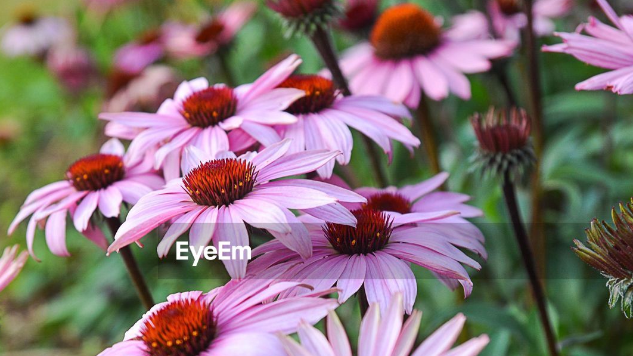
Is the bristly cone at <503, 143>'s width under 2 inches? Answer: Yep.
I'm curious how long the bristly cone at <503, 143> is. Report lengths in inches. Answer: 1.3 inches.
